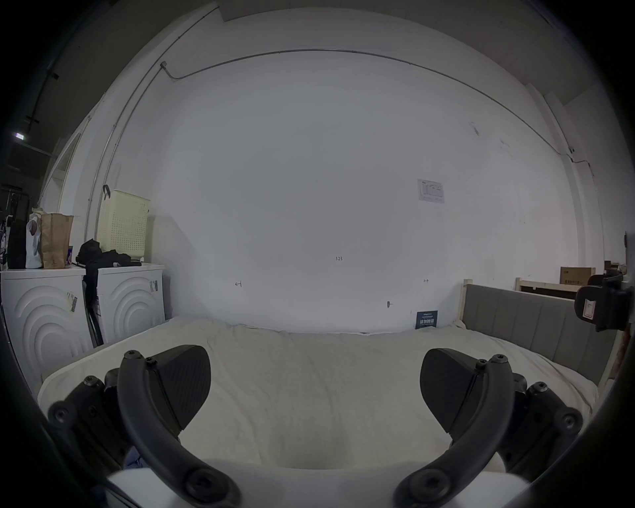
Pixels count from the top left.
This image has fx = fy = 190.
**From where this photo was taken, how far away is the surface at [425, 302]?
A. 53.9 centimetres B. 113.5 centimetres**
B. 113.5 centimetres

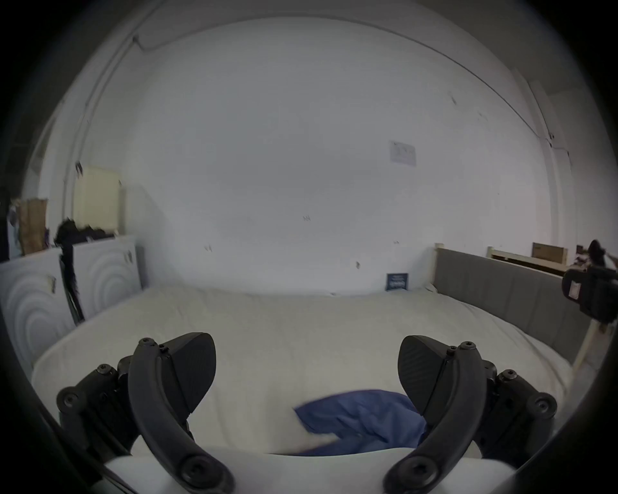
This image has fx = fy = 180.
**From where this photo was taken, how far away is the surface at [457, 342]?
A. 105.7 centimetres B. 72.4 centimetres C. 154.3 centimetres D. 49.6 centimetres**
D. 49.6 centimetres

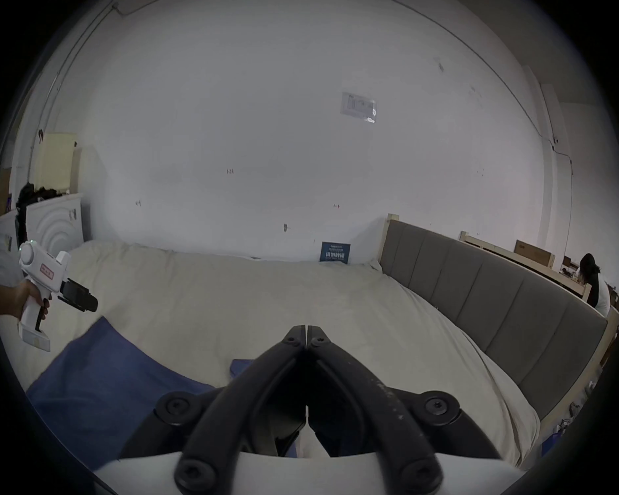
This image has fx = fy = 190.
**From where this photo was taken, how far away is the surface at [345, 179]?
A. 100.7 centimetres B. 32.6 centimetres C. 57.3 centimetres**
A. 100.7 centimetres

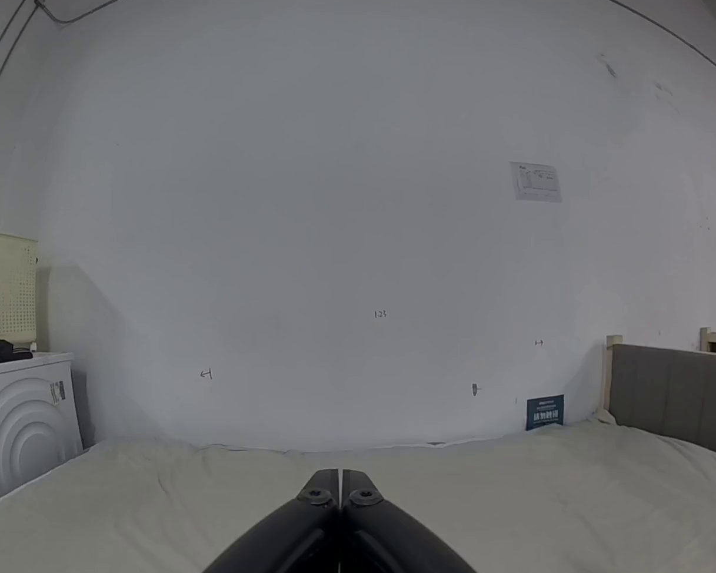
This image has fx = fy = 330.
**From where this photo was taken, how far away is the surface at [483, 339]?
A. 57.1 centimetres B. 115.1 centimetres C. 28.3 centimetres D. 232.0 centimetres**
B. 115.1 centimetres

